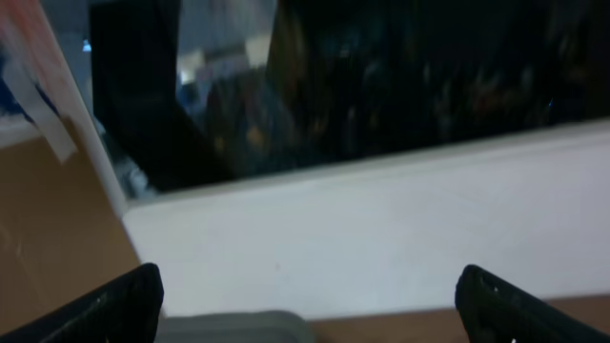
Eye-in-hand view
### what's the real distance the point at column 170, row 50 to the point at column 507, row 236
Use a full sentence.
The distance separating the point at column 170, row 50 and the point at column 507, row 236 is roughly 0.812 metres.

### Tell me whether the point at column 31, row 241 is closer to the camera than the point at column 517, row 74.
Yes.

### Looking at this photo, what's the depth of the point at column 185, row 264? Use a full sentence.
Relative to the camera, the point at column 185, row 264 sits at a depth of 0.773 metres.

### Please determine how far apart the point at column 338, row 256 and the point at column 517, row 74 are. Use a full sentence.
Between the point at column 338, row 256 and the point at column 517, row 74, the distance is 0.531 metres.

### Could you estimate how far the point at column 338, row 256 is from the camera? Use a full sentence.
The z-distance from the camera to the point at column 338, row 256 is 0.715 metres.

